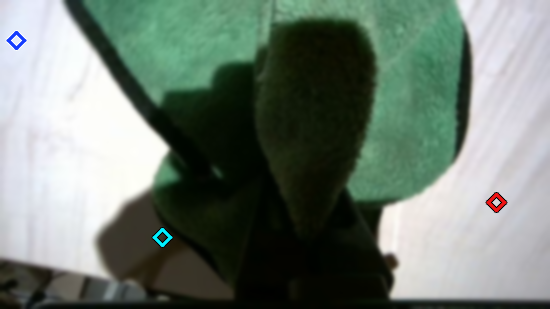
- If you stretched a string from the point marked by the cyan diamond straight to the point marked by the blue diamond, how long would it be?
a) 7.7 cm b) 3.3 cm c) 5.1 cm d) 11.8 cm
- d
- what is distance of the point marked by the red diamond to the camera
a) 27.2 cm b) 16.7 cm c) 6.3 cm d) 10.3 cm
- b
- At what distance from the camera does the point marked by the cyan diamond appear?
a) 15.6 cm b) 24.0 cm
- a
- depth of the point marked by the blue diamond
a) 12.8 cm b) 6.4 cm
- a
